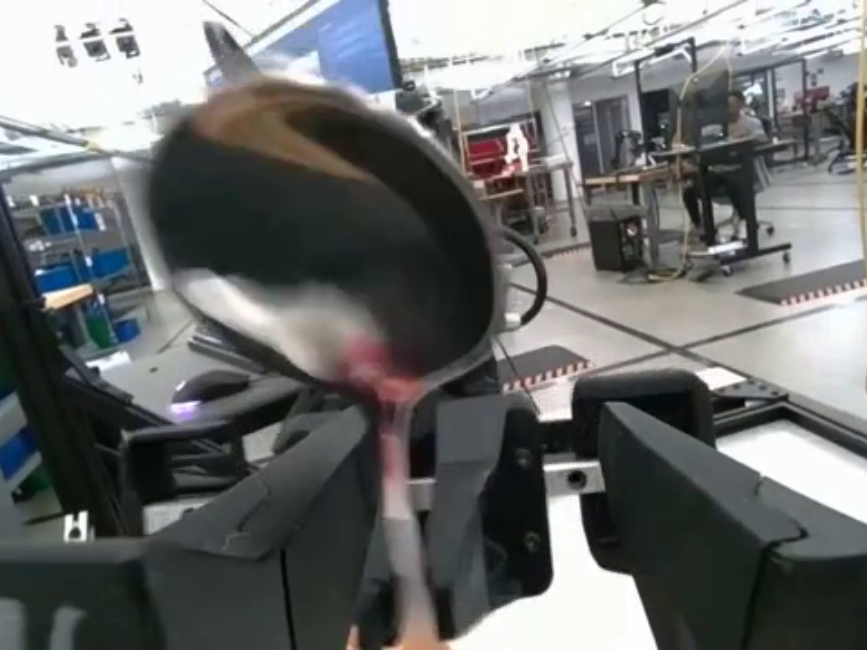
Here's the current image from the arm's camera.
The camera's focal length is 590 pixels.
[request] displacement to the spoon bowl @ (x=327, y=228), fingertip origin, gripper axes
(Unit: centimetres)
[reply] left 2.4; up 4.0; back 1.6
